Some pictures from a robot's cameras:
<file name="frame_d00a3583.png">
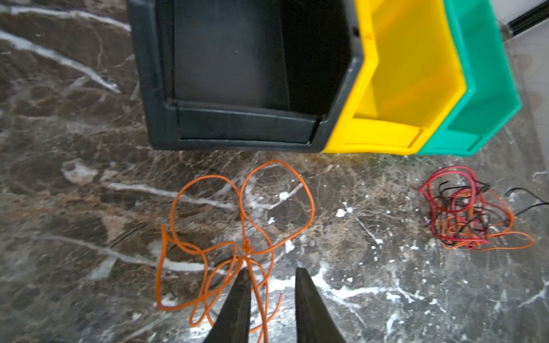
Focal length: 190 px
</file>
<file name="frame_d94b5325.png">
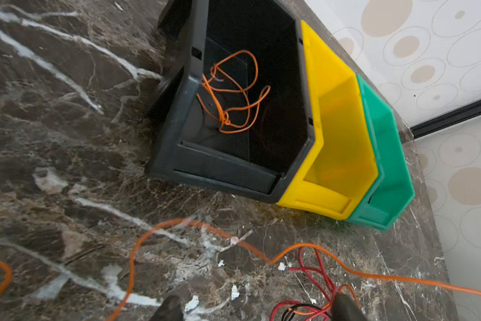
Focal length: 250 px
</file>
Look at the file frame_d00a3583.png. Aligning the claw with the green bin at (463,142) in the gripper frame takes 0.23 m to the right and 0.01 m up.
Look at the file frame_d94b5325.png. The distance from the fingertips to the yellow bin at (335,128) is 0.29 m.
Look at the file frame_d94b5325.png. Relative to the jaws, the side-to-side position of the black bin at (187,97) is 0.04 m to the left.
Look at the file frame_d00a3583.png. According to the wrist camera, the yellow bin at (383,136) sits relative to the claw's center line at 0.04 m up.
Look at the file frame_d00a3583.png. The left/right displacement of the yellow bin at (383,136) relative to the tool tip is 0.10 m to the right.
